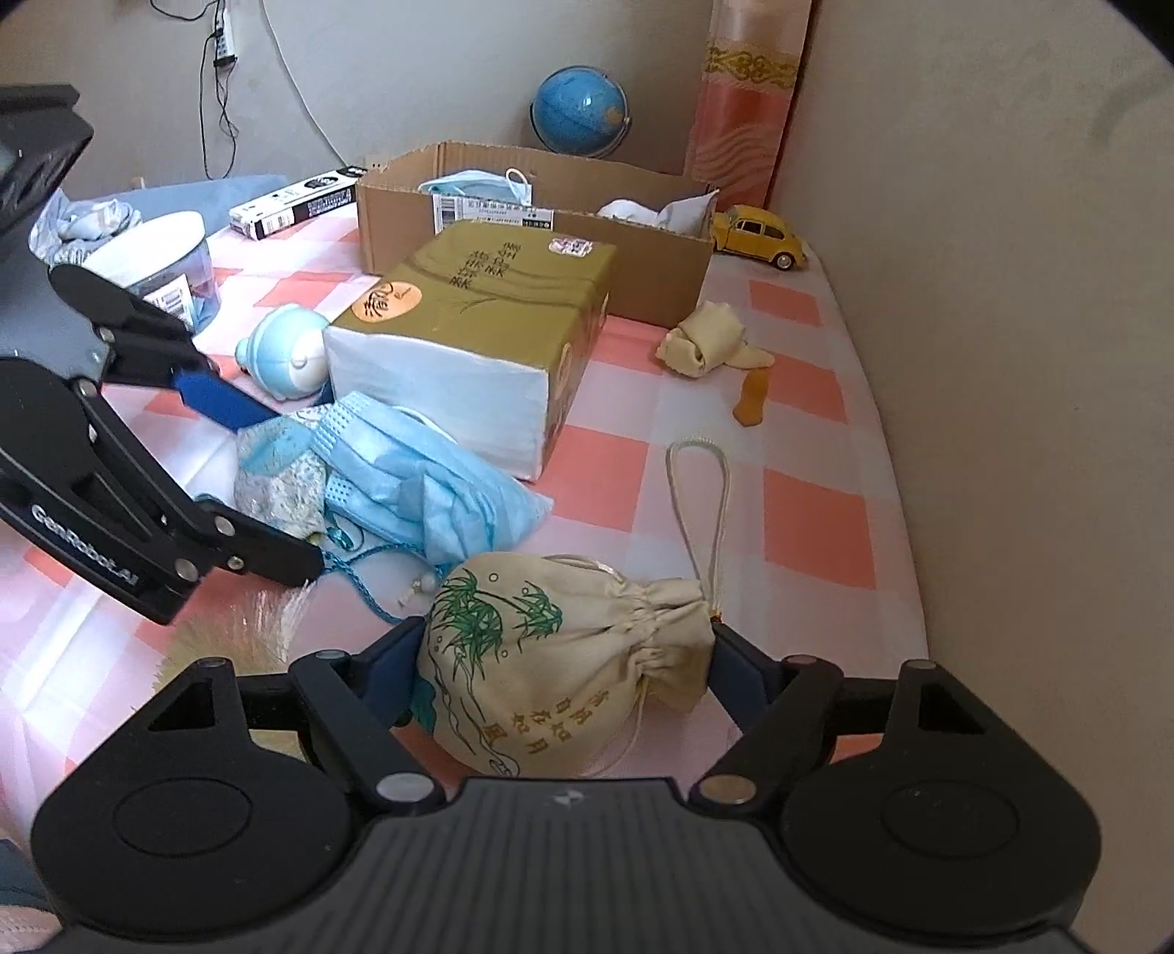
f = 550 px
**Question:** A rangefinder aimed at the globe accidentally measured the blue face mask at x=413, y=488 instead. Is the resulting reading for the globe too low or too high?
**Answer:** too low

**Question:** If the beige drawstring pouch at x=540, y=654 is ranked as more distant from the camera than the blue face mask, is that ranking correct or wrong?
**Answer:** wrong

